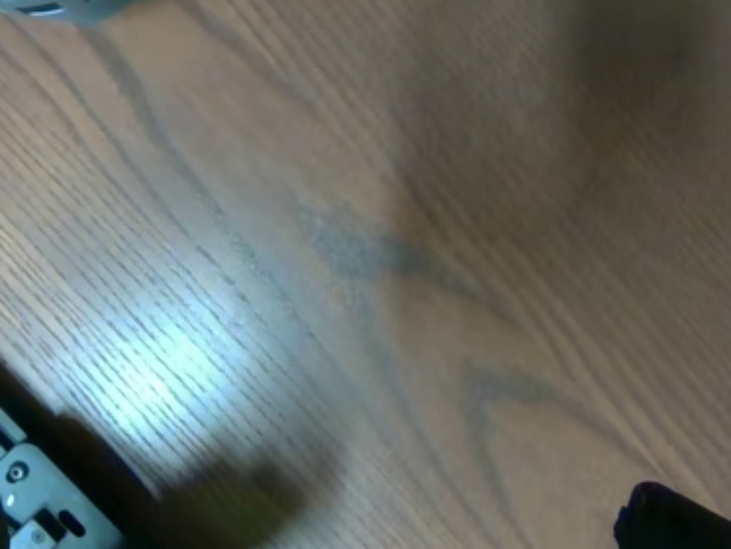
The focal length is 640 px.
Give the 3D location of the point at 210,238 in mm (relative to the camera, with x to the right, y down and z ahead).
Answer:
(-78, -18, 314)

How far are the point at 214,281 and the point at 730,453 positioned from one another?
27.0 centimetres

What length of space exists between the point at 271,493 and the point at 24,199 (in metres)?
0.196

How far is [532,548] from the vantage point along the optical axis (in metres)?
0.326

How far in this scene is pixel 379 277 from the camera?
0.318m

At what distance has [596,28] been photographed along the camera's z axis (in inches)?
12.53

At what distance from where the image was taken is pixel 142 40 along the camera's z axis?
309mm

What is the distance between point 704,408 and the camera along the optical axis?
32.7cm

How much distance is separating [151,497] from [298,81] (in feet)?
0.733

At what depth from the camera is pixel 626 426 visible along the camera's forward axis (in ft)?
1.068

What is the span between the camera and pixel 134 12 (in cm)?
30.8

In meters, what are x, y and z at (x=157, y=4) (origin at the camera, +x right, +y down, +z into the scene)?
(-0.103, -0.133, 0.309)

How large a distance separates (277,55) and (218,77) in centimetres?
3.1

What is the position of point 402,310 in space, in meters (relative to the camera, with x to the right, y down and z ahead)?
(0.018, 0.018, 0.319)

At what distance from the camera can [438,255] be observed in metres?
0.319

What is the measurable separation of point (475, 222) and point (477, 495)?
5.39 inches

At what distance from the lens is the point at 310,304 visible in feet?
1.040

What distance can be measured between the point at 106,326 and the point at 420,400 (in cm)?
16.3
